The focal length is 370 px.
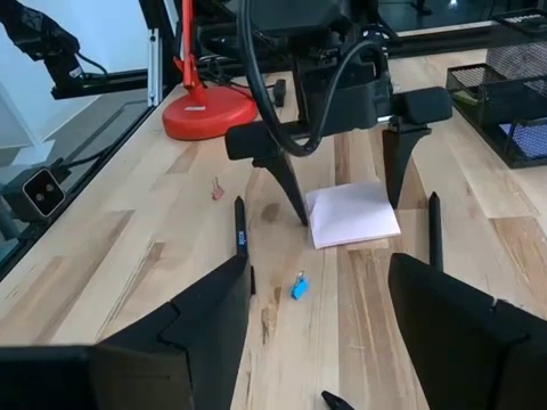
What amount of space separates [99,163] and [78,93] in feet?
1.221

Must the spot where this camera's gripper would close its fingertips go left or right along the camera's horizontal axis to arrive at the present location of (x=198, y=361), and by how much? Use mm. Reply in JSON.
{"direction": "left", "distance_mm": 29}

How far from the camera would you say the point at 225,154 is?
1.610ft

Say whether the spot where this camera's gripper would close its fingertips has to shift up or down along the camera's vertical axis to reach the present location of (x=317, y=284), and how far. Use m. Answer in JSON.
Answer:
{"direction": "down", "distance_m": 0.045}

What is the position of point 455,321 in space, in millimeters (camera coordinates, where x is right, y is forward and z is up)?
(36, 71, -23)

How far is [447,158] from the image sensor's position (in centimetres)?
40.0

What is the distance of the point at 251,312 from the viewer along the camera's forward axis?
0.283 meters

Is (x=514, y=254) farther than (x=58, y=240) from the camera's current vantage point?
No

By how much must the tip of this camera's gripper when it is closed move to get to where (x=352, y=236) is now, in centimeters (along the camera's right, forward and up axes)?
(5.4, 21.7, -0.9)

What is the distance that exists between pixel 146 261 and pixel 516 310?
328 mm

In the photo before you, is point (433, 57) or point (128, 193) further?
point (433, 57)

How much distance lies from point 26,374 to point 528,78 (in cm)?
53.1

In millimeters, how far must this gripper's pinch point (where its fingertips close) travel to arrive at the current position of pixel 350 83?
195

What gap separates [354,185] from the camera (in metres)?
0.384

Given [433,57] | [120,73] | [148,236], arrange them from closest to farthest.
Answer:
[148,236] → [433,57] → [120,73]

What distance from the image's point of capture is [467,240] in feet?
0.990

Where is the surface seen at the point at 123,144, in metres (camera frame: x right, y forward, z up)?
(-0.226, 0.570, 0.093)

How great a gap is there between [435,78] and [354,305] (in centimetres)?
46.4

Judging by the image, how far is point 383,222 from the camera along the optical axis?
1.088 ft

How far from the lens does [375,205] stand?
0.351 metres

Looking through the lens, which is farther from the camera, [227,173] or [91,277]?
[227,173]

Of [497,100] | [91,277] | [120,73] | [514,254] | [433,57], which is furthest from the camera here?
[120,73]

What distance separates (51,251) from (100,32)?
3161 mm

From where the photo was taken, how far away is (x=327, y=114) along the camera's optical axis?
26.3 centimetres

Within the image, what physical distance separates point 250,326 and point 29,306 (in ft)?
0.667

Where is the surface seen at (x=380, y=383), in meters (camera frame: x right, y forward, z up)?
(0.066, 0.224, -0.111)

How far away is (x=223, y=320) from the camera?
7.4cm
